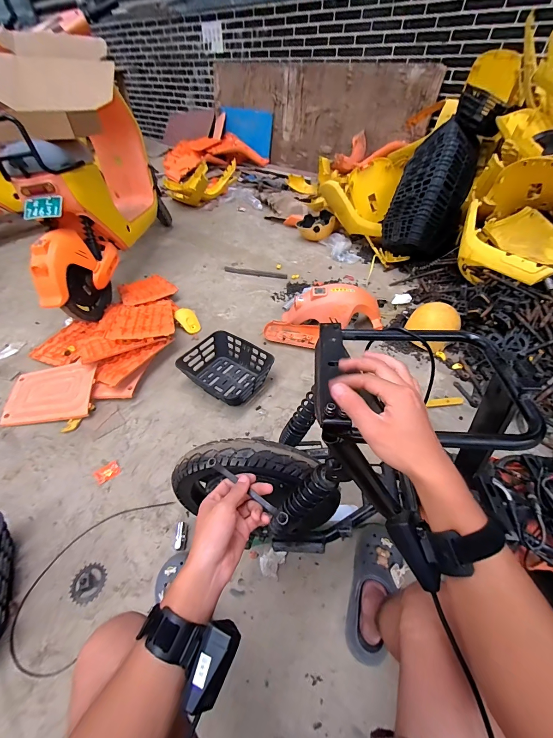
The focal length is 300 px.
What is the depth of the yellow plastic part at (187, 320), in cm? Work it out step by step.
Opposite edges: (178, 308), (197, 333)
Physical size across the line of sight ≈ 15.5 cm
Apparent size = √((197 − 178)² + (333 − 308)²) = 31 px
Depth = focal length × physical size ÷ apparent size = 300 × 15.5 ÷ 31 = 150.0 cm
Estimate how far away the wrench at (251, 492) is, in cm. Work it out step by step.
Opposite edges: (209, 460), (278, 516)
Physical size across the line of sight ≈ 12.7 cm
Apparent size = √((278 − 209)² + (516 − 460)²) = 89 px
Depth = focal length × physical size ÷ apparent size = 300 × 12.7 ÷ 89 = 42.8 cm
